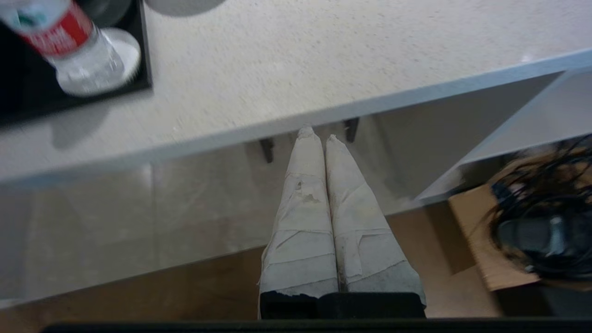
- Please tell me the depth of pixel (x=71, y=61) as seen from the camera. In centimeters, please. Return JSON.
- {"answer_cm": 31.4}
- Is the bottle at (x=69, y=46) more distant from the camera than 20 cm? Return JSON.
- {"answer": true}
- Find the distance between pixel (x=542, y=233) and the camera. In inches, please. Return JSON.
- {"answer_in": 30.9}
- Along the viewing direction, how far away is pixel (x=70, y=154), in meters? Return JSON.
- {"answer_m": 0.337}
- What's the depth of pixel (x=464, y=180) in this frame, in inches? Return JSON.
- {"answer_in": 39.7}
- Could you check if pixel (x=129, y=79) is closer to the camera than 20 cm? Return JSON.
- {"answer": false}
